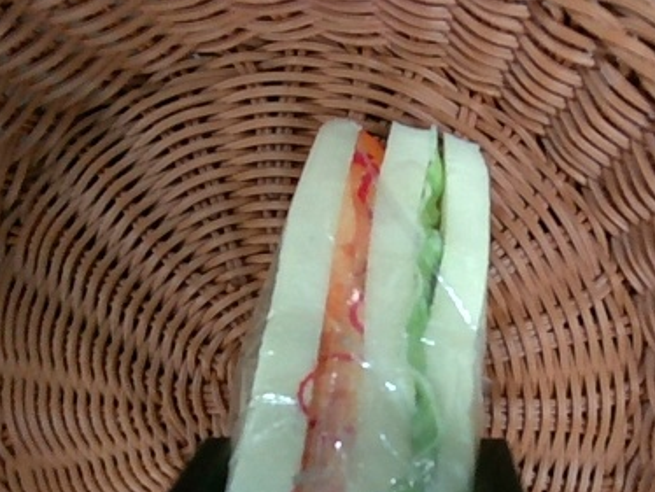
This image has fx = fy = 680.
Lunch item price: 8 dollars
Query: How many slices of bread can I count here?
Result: There are three slices of bread.
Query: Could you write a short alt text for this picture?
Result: A wrapped sandwich with colorful fillings in front of brown wickerwork.
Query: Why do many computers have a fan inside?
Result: The fan moves air over hot parts to keep them from overheating.
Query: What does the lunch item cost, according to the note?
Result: 8 dollars
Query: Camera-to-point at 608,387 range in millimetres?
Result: 200 millimetres
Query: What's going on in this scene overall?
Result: A sandwich in clear plastic wrap is seen against the woven inside of a brown wicker basket. Its pale bread holds a layer of orange and red filling and a layer of green filling. Dark gripper tips are partly visible at the bottom edge.
